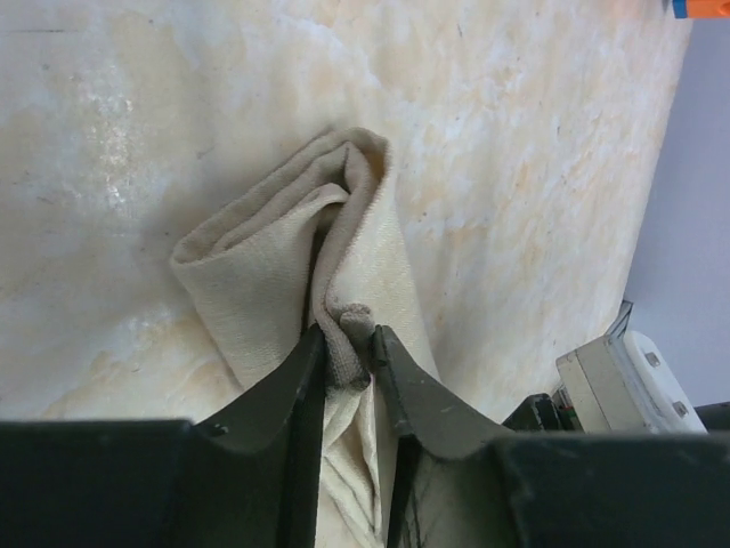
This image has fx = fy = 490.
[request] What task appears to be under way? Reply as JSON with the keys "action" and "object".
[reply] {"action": "grasping, possibly to fold or move it", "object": "beige cloth"}
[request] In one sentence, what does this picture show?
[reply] A black two-fingered gripper pinches a folded beige cloth on a cream, marbled-looking surface, seen from above.
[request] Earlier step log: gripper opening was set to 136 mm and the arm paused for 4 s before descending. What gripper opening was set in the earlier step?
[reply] The gripper opening was set to 136 mm.
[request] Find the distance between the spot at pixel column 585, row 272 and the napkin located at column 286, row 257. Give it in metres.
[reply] 0.452 meters
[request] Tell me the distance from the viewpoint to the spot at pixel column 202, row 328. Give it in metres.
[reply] 0.160 meters
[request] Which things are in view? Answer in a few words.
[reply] Beige cloth, black gripper, marbled surface, white-and-black device, orange-and-blue item
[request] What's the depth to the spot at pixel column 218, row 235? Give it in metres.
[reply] 0.150 meters
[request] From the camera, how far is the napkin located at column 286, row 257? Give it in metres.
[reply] 0.150 meters
